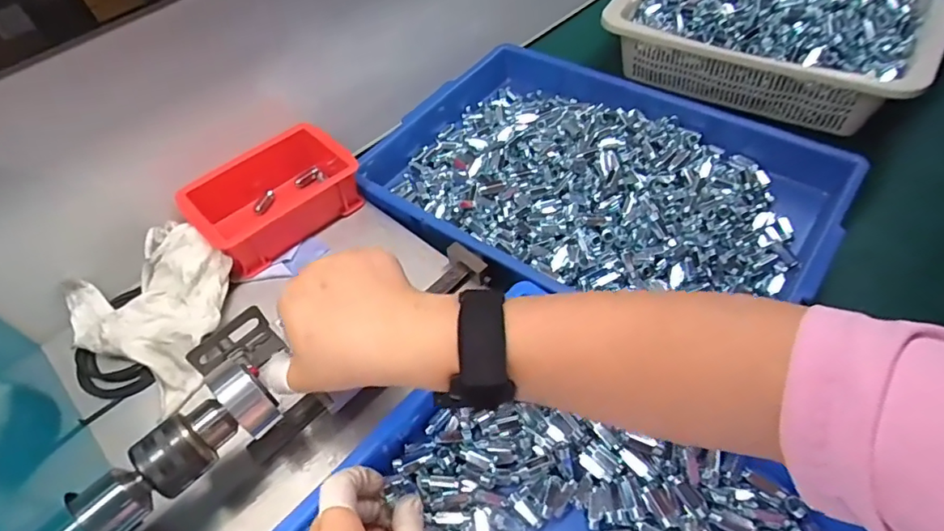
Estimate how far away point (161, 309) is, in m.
0.438
